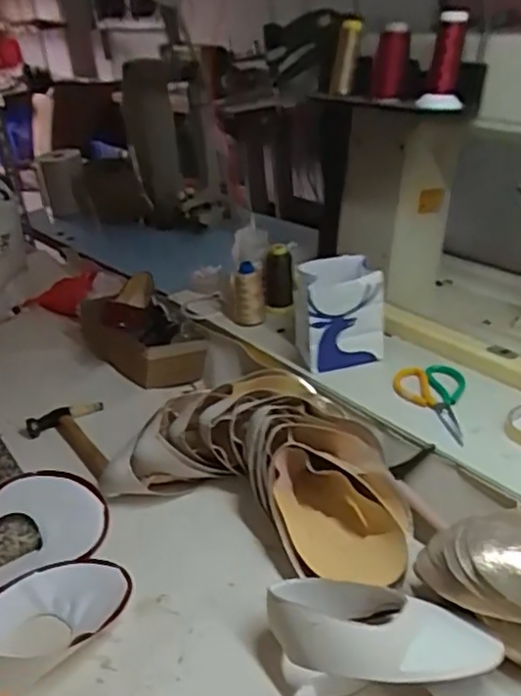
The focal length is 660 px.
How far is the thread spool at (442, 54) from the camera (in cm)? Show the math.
Edge pixels: (446, 9), (438, 110)
Actual span ≈ 14.4 cm
Apparent span = sqrt((446 - 438)^2 + (110 - 9)^2) = 101 px
Distance from the camera = focal length * actual span / apparent span = 660 * 14.4 / 101 = 94.1 cm
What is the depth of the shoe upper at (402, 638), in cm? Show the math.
Edge pixels: (267, 620), (505, 654)
Actual span ≈ 25.8 cm
Apparent span = sqrt((505 - 267)^2 + (654 - 620)^2) = 240 px
Distance from the camera = focal length * actual span / apparent span = 660 * 25.8 / 240 = 71.0 cm
